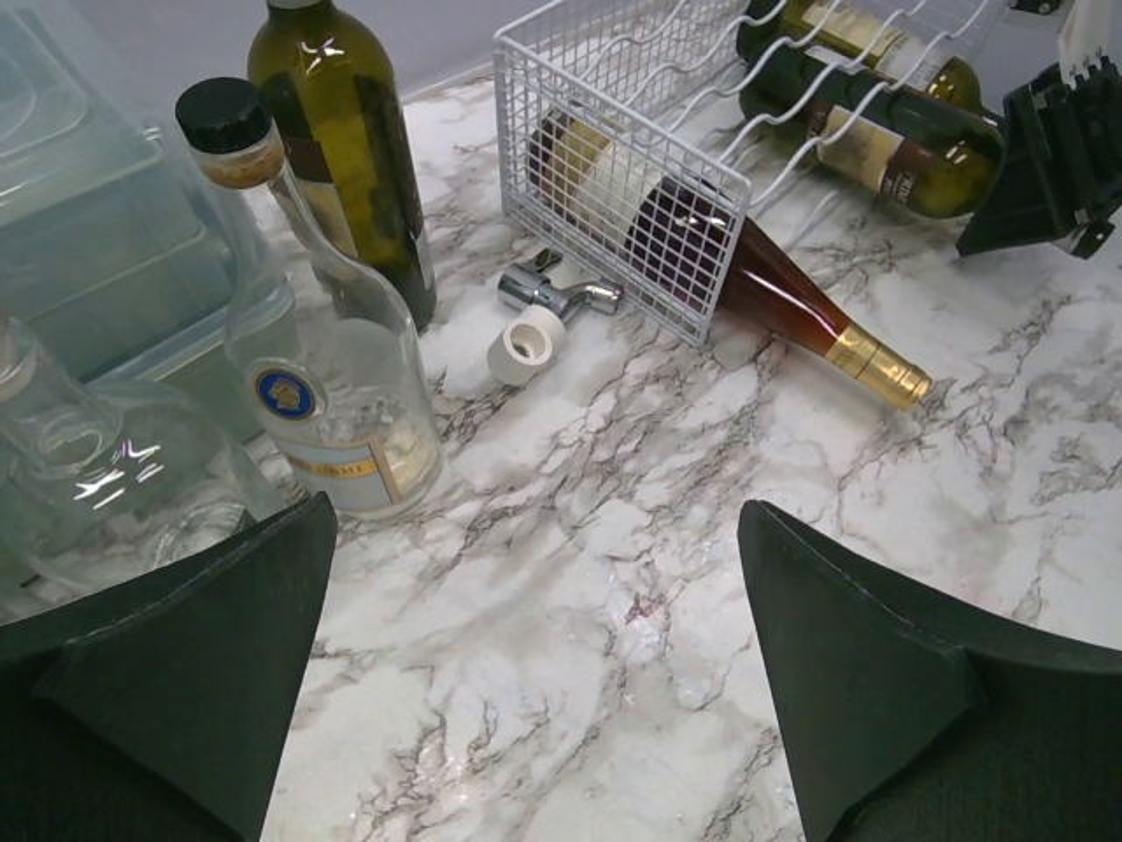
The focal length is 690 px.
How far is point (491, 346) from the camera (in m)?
0.446
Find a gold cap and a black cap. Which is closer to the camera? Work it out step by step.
Gold cap: pixel (859, 355), depth ~ 44.2 cm
Black cap: pixel (223, 118), depth ~ 22.2 cm
Depths: 22.2 < 44.2
Closer to the camera: black cap
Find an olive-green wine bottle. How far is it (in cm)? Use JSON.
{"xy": [321, 69], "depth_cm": 33.2}
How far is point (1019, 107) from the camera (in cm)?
42.9
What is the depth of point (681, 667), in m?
0.383
